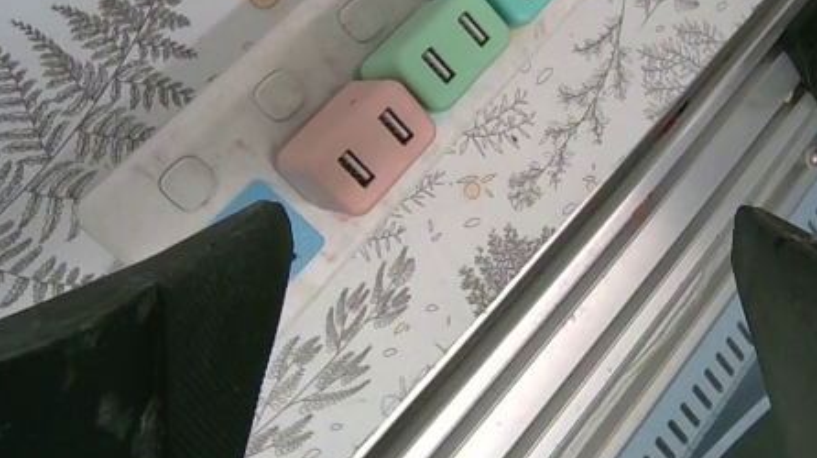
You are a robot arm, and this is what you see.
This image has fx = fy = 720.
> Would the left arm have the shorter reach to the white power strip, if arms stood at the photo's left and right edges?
yes
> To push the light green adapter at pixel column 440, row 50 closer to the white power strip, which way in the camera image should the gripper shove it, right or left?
left
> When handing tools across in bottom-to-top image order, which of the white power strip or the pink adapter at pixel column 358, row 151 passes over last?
the white power strip
